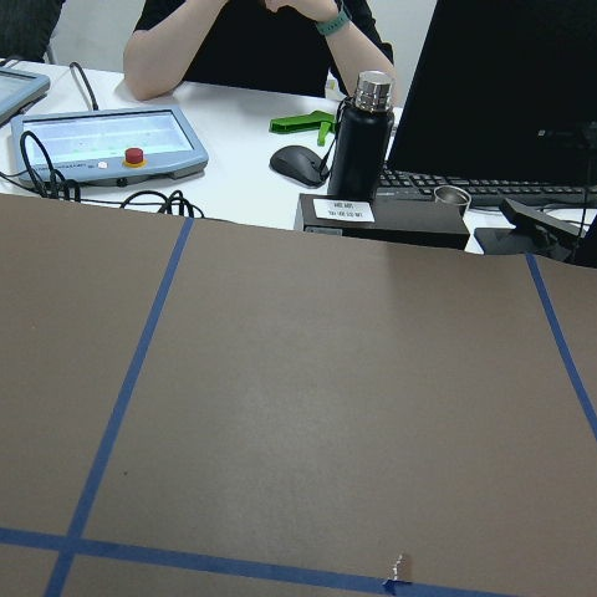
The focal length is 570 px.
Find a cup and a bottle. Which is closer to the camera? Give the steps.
Cup: at (444, 193), depth ~ 88.7 cm
Bottle: at (366, 118), depth ~ 74.8 cm
Depths: 74.8 < 88.7
Closer: bottle
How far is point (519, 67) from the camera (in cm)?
64.9
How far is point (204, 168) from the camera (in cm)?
97.1
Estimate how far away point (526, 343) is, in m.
0.562
